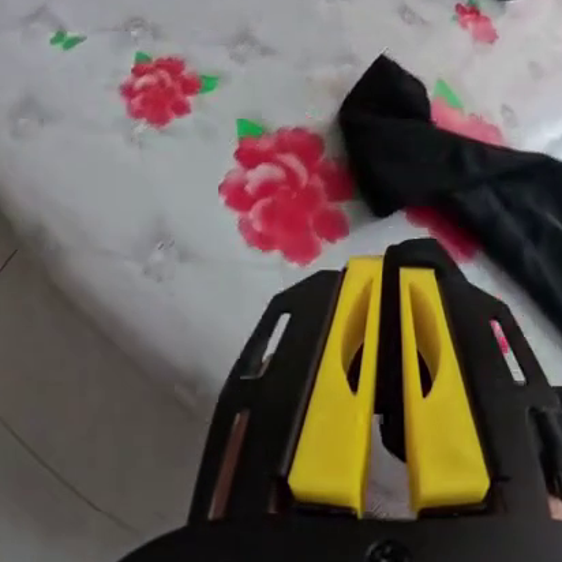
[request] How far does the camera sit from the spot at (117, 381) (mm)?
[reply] 354 mm
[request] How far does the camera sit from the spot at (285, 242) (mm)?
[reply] 370 mm
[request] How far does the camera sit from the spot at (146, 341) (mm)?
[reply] 350 mm
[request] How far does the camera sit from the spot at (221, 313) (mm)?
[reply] 351 mm
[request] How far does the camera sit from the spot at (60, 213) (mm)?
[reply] 338 mm
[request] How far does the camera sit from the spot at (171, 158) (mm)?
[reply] 360 mm
